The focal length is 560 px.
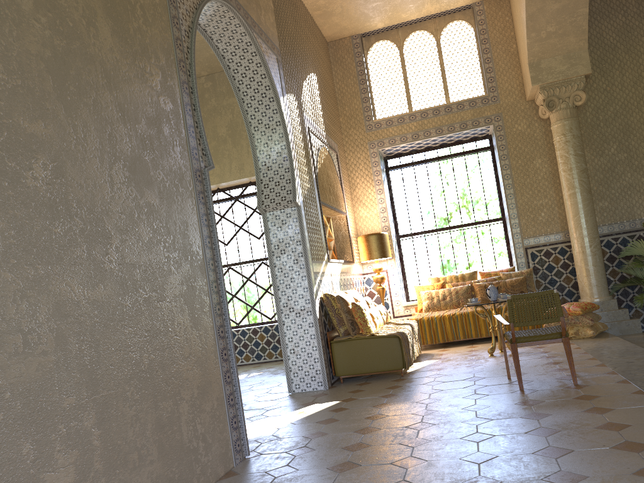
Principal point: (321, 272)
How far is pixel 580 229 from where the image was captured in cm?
1201

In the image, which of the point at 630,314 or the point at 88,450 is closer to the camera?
the point at 88,450

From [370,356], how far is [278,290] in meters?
1.93

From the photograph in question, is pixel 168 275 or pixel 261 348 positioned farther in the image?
pixel 261 348

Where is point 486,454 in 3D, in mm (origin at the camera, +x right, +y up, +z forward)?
(1425, -1574, 4823)

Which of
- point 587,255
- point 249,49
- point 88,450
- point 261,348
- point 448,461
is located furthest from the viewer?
point 261,348

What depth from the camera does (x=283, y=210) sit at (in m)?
9.42

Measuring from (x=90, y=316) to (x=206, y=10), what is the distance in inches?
212

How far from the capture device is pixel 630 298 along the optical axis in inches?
496

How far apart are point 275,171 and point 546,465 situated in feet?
21.4

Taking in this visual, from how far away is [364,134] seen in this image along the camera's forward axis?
1413 centimetres

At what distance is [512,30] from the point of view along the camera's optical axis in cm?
1322

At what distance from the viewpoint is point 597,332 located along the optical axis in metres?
10.5

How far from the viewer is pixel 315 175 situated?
1083 centimetres

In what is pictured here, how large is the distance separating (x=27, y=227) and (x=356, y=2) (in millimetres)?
11175

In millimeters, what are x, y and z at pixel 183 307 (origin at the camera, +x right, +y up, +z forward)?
(-1276, -324, 5123)

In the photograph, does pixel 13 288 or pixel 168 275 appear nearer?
pixel 13 288

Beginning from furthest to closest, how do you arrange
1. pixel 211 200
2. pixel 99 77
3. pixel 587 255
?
pixel 587 255
pixel 211 200
pixel 99 77

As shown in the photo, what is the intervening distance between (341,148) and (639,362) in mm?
8577

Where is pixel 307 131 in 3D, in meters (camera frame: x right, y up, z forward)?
(-0.29, 2.73, 10.75)

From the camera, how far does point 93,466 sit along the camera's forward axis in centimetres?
366

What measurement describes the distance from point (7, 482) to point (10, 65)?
251 cm

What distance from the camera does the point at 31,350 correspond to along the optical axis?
3.31 metres
